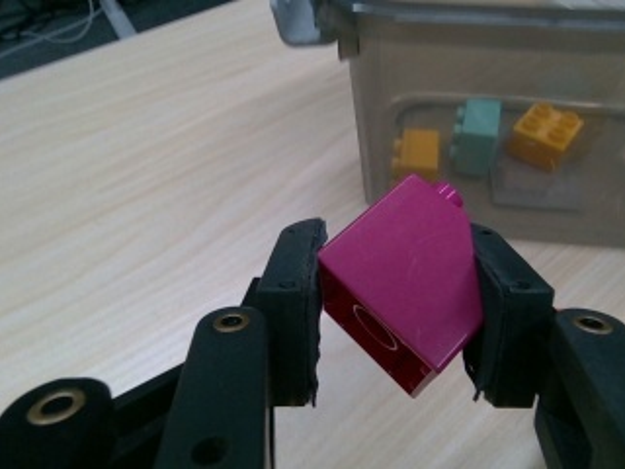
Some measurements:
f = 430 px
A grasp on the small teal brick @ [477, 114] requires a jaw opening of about 1.7 centimeters.
